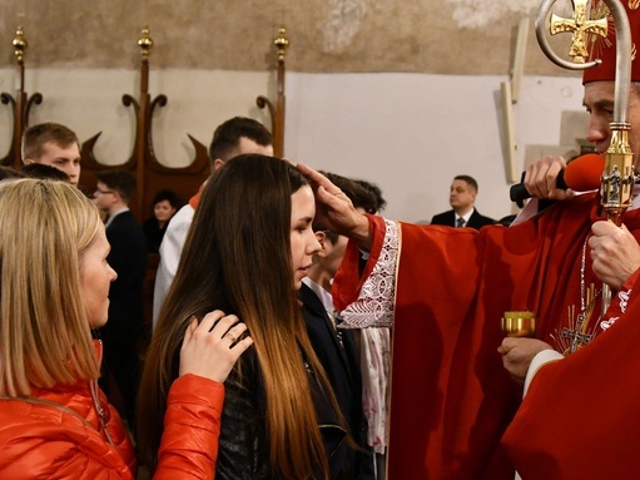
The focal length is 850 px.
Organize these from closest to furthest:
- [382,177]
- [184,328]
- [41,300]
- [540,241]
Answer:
1. [41,300]
2. [184,328]
3. [540,241]
4. [382,177]

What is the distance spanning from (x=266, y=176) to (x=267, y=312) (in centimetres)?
32

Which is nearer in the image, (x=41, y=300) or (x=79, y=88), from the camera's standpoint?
(x=41, y=300)

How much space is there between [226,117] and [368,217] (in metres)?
5.88

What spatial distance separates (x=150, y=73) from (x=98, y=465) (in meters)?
6.93

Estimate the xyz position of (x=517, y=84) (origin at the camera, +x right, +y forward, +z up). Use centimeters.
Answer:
(176, 749, 138)

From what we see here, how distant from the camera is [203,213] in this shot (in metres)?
1.98

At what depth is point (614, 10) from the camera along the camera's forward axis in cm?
169

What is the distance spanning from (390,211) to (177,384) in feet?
20.5

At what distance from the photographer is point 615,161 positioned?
1.67 meters

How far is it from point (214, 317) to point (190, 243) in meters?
0.26

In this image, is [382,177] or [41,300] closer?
[41,300]

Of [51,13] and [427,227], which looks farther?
[51,13]

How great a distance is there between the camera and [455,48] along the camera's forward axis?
300 inches

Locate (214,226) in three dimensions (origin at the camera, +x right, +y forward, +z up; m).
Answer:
(-0.24, 1.95, 0.03)

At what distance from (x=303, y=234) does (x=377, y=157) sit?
5.78m

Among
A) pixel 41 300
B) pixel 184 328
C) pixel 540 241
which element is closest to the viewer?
pixel 41 300

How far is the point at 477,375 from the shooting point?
2225 millimetres

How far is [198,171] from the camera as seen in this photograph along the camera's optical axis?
7.86 meters

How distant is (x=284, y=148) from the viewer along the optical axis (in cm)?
791

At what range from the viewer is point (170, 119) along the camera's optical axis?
8.02m

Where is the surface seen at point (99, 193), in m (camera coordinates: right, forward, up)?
(-1.60, 6.27, 0.34)

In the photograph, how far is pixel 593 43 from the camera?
6.51 feet
